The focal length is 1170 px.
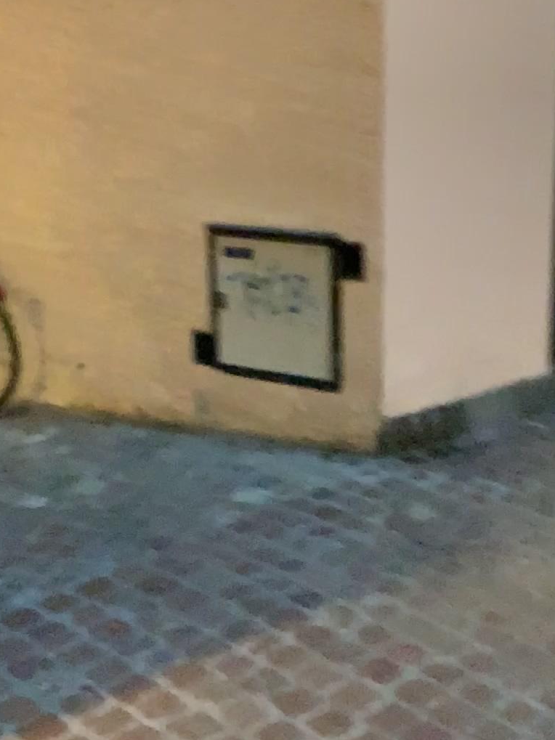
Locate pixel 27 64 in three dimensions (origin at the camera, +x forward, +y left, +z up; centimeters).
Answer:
(432, 93, 114)

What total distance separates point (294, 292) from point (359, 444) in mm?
562

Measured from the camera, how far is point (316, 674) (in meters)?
2.62

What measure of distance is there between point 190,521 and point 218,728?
43.3 inches

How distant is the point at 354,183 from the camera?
3.71 metres

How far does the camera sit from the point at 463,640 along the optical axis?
2.75 metres

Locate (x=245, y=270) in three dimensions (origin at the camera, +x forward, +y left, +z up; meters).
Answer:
(4.03, 0.11, 0.34)

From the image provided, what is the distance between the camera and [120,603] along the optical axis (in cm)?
297

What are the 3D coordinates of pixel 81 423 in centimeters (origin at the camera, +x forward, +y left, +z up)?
(453, 76, -21)

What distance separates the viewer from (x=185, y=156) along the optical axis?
404cm

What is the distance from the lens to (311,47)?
12.0ft

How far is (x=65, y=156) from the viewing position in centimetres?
433

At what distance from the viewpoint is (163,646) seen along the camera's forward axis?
275 cm

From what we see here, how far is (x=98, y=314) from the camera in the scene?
14.6ft
